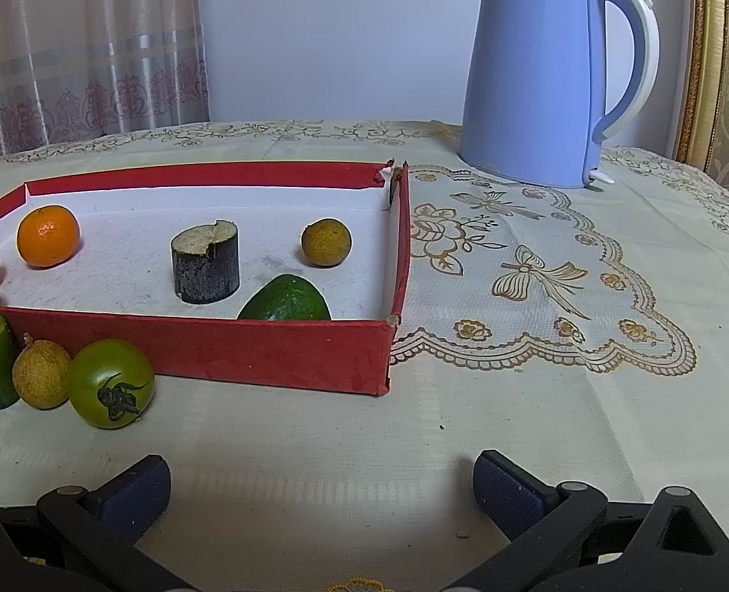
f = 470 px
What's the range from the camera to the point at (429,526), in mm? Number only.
134

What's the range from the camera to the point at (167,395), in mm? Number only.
177

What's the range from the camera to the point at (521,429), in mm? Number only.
171

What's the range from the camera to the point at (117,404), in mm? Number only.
150

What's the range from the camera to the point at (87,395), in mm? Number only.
147

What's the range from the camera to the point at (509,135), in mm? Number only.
432

